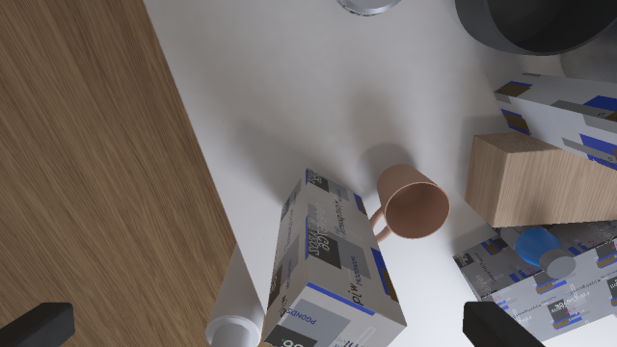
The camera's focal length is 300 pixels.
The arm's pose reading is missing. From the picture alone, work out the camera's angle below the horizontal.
Approximately 67°.
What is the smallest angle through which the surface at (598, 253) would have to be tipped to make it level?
Approximately 0°.
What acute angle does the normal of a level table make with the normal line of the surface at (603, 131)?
Approximately 90°.
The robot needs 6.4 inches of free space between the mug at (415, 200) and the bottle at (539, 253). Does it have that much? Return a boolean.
False
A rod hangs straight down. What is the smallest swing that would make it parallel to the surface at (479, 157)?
Approximately 0°.
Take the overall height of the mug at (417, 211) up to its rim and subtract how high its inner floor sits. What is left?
Approximately 2.6 inches.
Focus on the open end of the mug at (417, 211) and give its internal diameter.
Approximately 2.8 inches.
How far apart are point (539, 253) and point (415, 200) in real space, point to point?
Approximately 5.6 inches.
